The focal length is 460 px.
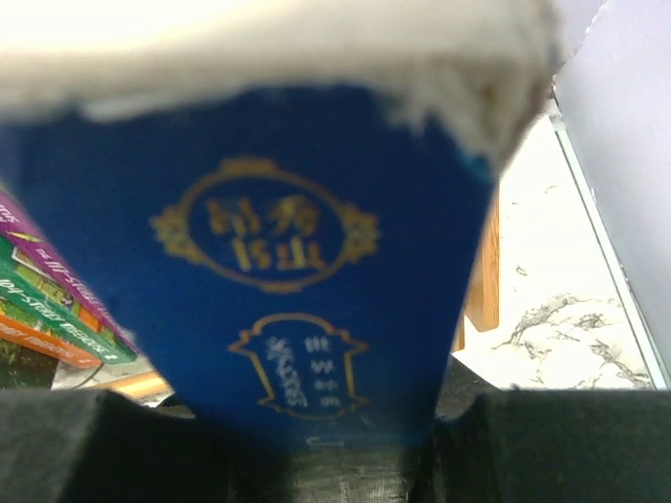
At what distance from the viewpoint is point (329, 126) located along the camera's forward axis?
0.131 feet

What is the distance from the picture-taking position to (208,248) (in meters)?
0.05

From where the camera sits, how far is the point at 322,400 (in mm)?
65

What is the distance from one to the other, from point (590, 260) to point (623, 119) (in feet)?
0.46

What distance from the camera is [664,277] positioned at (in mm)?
397

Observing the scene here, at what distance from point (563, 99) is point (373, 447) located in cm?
53.3

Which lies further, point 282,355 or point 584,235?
point 584,235

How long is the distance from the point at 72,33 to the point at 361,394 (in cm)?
5.2

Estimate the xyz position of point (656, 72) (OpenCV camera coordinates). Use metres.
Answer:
(0.276, -0.154, 0.367)

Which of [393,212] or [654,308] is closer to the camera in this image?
[393,212]

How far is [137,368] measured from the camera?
1.084ft

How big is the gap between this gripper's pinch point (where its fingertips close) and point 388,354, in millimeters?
92

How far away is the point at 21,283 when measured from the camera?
0.23 metres

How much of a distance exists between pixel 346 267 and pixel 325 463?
46 mm

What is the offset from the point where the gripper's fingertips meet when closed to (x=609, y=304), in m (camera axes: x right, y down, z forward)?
(0.257, 0.031, 0.264)

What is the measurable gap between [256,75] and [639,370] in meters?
0.47

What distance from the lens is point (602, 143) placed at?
447mm

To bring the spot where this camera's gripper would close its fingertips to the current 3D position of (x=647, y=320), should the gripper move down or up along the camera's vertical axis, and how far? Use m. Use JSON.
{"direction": "down", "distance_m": 0.046}

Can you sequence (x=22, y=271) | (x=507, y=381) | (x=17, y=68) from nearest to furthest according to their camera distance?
(x=17, y=68), (x=22, y=271), (x=507, y=381)

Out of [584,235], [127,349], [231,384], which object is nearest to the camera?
[231,384]

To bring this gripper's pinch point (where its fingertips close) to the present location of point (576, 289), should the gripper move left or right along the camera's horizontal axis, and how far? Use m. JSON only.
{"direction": "right", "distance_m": 0.226}

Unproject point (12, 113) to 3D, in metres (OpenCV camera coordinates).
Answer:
(-0.027, -0.012, 0.040)

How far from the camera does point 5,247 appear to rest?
220mm

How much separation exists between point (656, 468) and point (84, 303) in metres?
0.29

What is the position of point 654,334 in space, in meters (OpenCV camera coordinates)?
(0.302, 0.079, 0.403)

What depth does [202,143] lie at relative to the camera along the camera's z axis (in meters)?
0.04

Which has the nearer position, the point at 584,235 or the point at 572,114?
the point at 584,235
